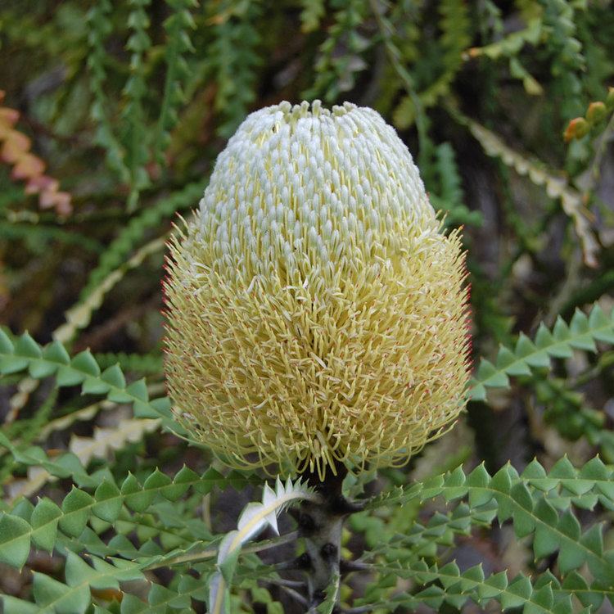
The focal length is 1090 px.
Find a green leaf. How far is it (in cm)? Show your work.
Location: (45, 524)
Edges: (42, 549), (47, 498)
Apparent span = √((47 - 42)² + (549 - 498)²) = 51 px
True span ≈ 1.5 cm
Depth = focal length × true span / apparent span = 1090 × 1.5 / 51 = 32.1 cm
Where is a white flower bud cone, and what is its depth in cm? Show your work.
Location: (316, 297)
Edges: (313, 104), (322, 477)
Apparent span = √((322 - 313)² + (477 - 104)²) = 373 px
True span ≈ 11.5 cm
Depth = focal length × true span / apparent span = 1090 × 11.5 / 373 = 33.6 cm
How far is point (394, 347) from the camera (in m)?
0.33
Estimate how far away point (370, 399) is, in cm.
33.3
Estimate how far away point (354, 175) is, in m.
0.33
